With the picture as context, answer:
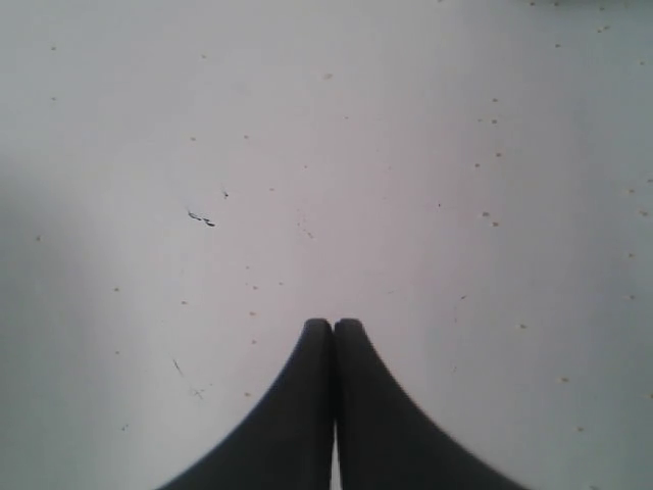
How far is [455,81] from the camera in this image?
251mm

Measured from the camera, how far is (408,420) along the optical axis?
75 mm

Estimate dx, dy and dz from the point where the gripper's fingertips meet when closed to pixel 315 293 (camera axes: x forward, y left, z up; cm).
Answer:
(11.8, 0.6, -0.2)

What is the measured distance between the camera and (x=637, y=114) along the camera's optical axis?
0.805 ft

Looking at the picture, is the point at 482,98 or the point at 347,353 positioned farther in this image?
the point at 482,98

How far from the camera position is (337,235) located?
241mm

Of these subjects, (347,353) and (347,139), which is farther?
(347,139)

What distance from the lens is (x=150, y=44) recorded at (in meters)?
0.259

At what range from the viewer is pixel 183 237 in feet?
0.798

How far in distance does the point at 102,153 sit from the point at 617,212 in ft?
0.821

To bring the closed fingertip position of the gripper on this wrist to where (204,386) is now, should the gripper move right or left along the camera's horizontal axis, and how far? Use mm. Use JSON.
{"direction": "left", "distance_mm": 57}

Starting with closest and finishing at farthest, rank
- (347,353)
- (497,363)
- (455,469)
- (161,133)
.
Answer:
(455,469) < (347,353) < (497,363) < (161,133)

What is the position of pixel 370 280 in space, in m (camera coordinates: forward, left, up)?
(0.238, -0.022, -0.027)

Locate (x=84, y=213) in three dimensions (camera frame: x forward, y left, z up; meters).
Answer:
(0.246, 0.117, 0.004)

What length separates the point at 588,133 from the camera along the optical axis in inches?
9.65

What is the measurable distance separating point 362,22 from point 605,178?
0.141 metres

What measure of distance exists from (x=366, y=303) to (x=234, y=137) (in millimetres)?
104

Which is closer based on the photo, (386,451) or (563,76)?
(386,451)

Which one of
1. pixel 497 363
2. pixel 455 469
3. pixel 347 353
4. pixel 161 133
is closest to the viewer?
pixel 455 469

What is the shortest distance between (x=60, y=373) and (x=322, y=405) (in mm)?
201

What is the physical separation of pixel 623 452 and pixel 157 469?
20.7 cm

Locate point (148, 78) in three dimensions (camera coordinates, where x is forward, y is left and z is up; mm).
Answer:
(256, 89, 73)

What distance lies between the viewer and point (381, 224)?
242 millimetres

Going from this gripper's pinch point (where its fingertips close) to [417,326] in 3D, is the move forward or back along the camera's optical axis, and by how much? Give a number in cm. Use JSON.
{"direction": "forward", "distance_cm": 11.5}

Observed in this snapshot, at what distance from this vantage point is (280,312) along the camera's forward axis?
0.237 m

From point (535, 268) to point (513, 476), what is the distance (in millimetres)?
92

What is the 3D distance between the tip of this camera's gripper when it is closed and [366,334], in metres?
0.117
